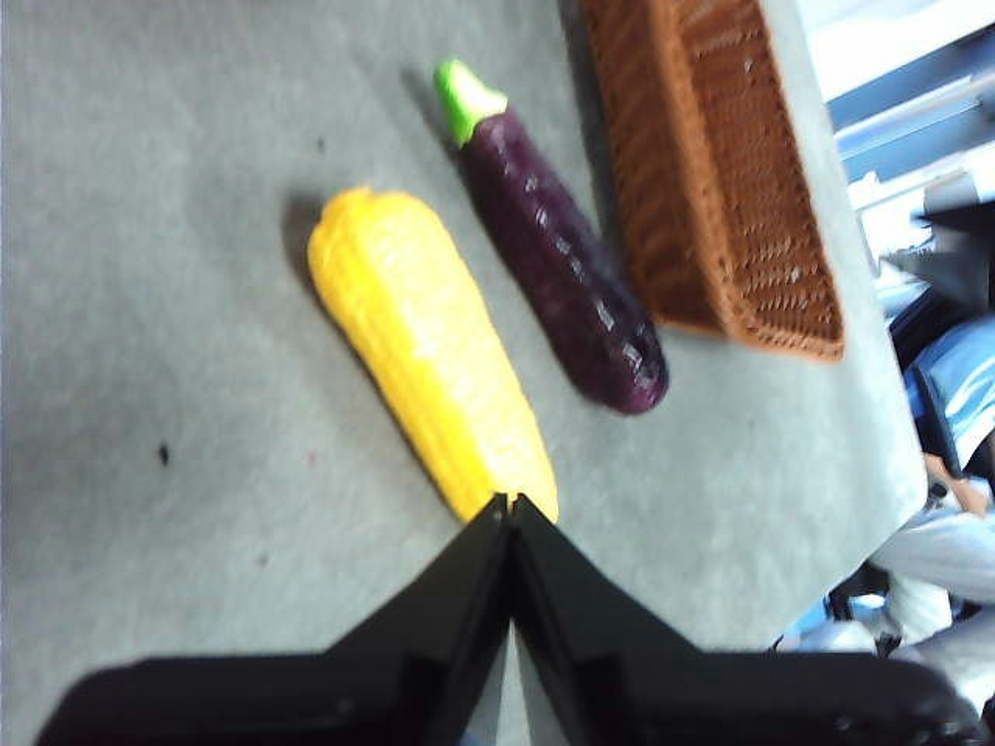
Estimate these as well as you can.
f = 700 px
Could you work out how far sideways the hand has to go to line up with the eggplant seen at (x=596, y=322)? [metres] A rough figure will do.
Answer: 0.04 m to the right
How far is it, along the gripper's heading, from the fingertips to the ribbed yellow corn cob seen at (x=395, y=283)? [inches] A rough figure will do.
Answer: 4 in
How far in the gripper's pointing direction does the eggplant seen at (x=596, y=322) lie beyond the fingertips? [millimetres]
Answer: 177 mm
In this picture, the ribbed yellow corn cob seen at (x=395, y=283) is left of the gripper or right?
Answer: left
